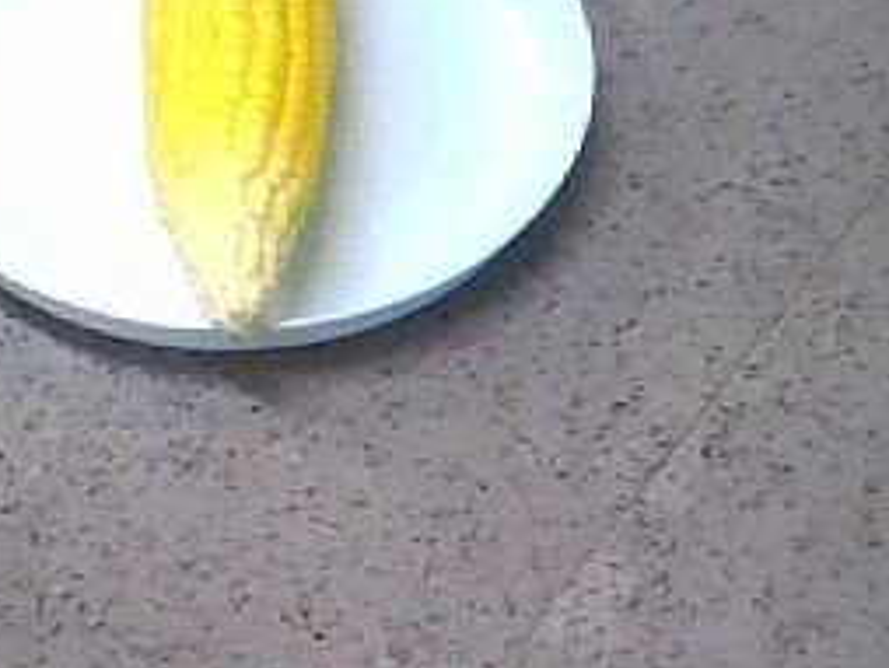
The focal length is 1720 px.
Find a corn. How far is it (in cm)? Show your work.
Pixel: (236, 29)
Edge pixels: (145, 31), (334, 31)
Span in pixels = 334 − 145 = 189 px
Real span ≈ 4.4 cm
Depth = focal length × real span / span in pixels = 1720 × 4.4 / 189 = 40.0 cm
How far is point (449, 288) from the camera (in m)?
0.396
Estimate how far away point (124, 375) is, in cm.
39.6
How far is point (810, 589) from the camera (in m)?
0.372
